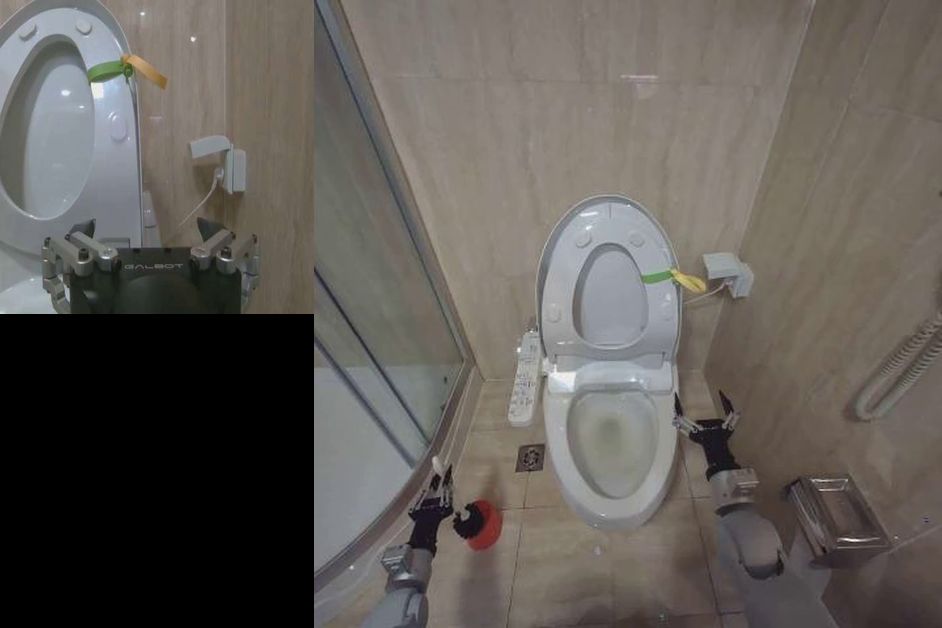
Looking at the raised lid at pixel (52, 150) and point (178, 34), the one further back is point (178, 34).
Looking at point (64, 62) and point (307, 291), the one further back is point (64, 62).
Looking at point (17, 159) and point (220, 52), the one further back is point (220, 52).
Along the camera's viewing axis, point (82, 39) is 0.456 m out.
